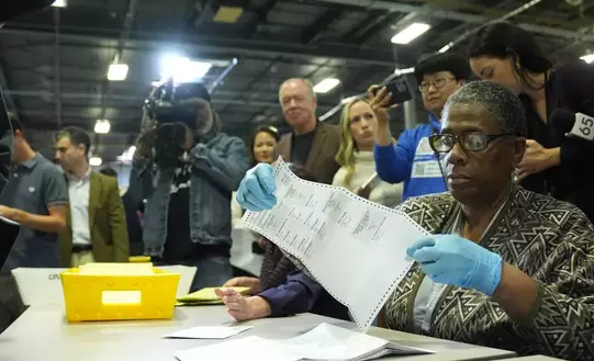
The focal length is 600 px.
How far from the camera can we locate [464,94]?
1338 millimetres

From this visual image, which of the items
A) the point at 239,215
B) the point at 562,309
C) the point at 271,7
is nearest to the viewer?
the point at 562,309

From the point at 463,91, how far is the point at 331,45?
697cm

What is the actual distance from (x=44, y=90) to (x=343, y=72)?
16.3 ft

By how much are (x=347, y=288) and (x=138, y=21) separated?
22.9ft

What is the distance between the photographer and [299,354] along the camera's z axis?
3.09 feet

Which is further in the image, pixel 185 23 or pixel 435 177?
pixel 185 23

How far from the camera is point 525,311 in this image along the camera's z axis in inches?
41.6

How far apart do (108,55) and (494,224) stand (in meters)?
8.17

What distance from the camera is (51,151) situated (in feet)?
44.1

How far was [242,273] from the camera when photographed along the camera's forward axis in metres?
2.63

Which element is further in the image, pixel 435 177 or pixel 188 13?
pixel 188 13

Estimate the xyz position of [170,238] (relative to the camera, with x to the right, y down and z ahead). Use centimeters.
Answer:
(-52, 24, 248)

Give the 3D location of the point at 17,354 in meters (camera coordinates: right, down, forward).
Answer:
(-0.48, 0.30, 1.04)

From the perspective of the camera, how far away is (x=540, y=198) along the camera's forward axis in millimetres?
1312

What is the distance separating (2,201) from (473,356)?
9.18ft

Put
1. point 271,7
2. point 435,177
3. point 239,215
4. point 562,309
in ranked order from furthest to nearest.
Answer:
point 271,7 → point 239,215 → point 435,177 → point 562,309

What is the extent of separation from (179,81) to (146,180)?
0.50 m

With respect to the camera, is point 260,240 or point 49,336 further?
point 260,240

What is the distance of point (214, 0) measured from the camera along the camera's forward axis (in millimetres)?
6328

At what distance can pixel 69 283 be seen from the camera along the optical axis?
4.76 ft

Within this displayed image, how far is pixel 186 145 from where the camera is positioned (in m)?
2.54

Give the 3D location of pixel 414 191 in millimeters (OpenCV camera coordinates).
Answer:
(436, 41, 2210)
